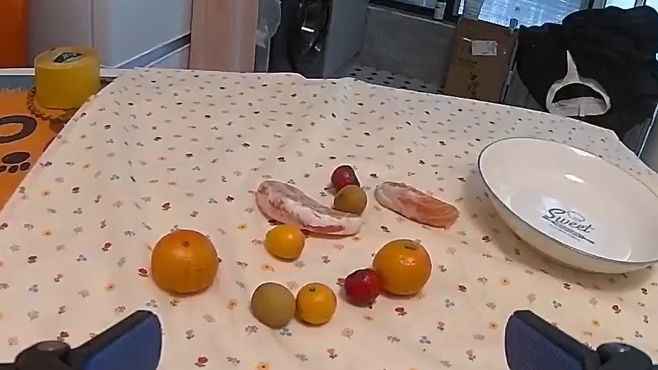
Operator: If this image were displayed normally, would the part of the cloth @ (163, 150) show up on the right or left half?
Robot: Left
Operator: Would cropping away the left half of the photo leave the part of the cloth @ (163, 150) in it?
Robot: No
